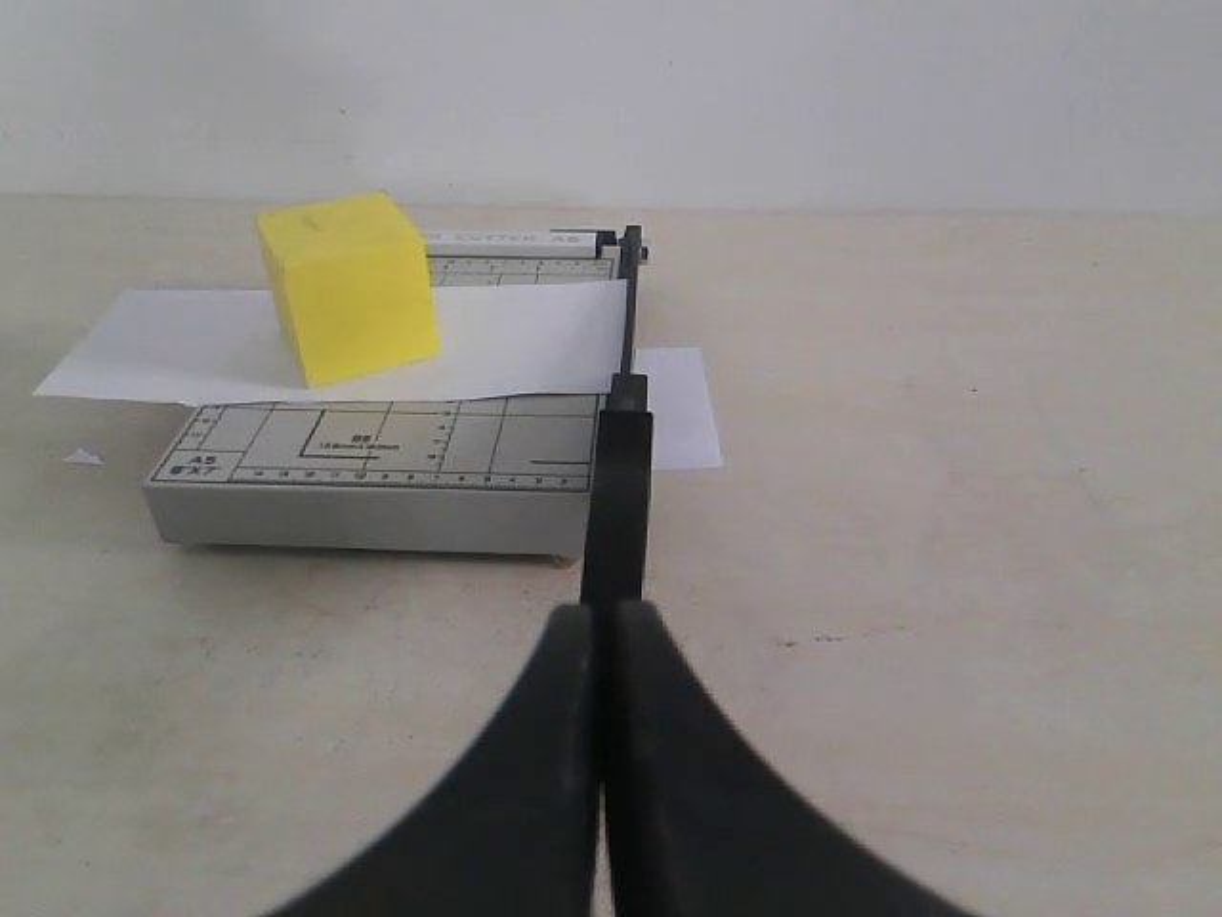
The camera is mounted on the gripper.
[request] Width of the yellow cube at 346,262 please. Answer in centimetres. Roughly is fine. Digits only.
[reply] 7
